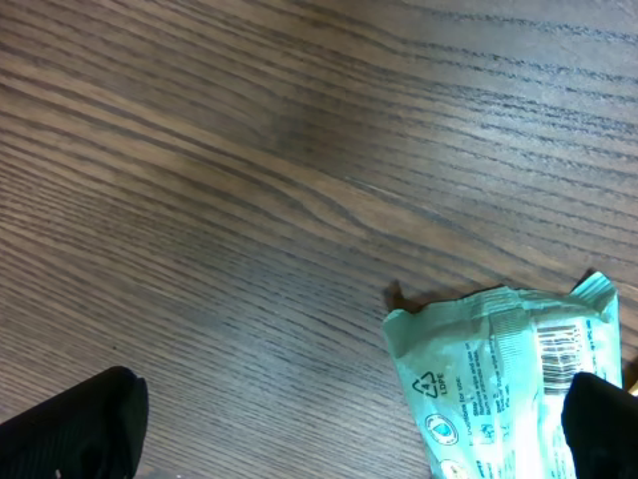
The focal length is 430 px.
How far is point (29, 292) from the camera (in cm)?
18.6
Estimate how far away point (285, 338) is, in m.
0.18
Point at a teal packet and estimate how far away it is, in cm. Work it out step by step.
Position in the image: (492, 350)
Edge pixels: (408, 401), (620, 369)
Span in the image = √((620 − 408)² + (401 − 369)²) = 214 px
Actual span ≈ 7.3 cm
Distance = focal length × actual span / span in the image = 430 × 7.3 / 214 = 14.7 cm
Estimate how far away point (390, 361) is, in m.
0.17
